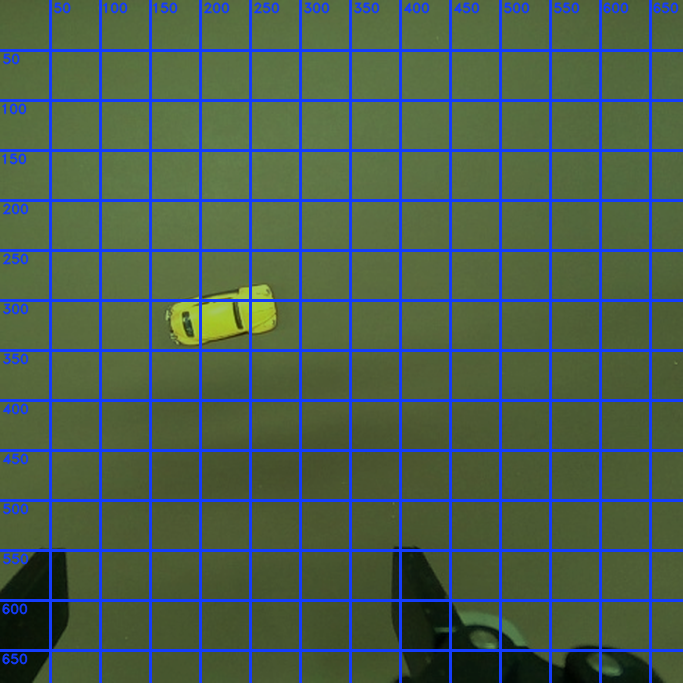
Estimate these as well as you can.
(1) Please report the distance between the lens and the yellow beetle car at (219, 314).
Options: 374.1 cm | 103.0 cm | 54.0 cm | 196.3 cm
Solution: 54.0 cm
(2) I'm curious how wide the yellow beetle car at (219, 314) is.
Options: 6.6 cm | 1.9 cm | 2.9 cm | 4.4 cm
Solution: 4.4 cm
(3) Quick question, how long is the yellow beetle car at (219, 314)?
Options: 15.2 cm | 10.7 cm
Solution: 10.7 cm
